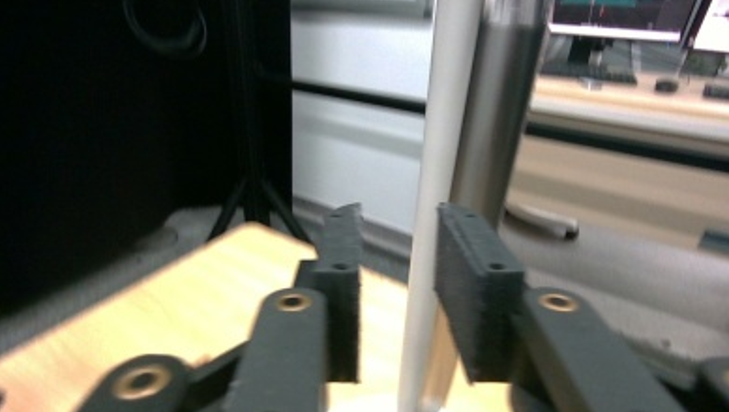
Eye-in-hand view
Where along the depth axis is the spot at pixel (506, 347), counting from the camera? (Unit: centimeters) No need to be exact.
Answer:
The depth is 8 cm.
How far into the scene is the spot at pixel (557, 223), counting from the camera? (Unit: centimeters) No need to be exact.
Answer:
Its depth is about 184 cm.
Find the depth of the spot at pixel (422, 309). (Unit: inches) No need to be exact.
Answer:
That's 9 in.
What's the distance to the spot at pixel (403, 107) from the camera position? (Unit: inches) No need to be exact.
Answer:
Around 47 in.
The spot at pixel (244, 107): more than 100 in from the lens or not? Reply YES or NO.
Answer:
NO
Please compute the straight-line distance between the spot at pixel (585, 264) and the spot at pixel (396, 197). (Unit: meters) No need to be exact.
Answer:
roughly 0.83 m
